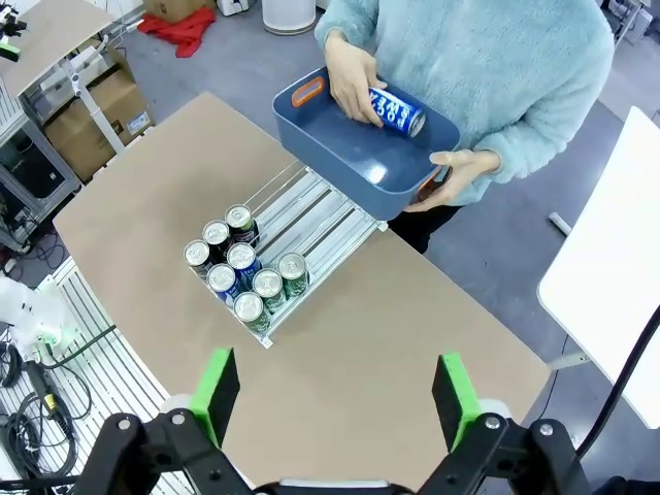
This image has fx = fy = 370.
<question>Estimate depth: the spot at <245, 322>. (in millimetres)</question>
<answer>Around 626 millimeters.</answer>
<question>How far does the camera sit from the spot at <353, 391>? (in millimetres)</question>
<answer>Around 699 millimeters.</answer>
<question>Find the real distance, not the image one, between the spot at <289, 411> and the spot at <66, 12>. (in millimetres)</question>
<answer>Around 2161 millimeters.</answer>
<question>distance the spot at <245, 322> and the spot at <292, 30>
(in millimetres)</question>
<answer>Around 2392 millimeters.</answer>
<question>In this photo, does the spot at <289, 411> lie less than 500 millimeters from the point the shot was taken from? Write 1 for yes and 0 for no.</question>
<answer>0</answer>
<question>closest to cam between the spot at <293, 38> and the spot at <66, 12>?</question>
<answer>The spot at <66, 12>.</answer>
<question>Give the depth of the spot at <292, 30> relative to the camera. (in millimetres)</question>
<answer>Around 2285 millimeters.</answer>
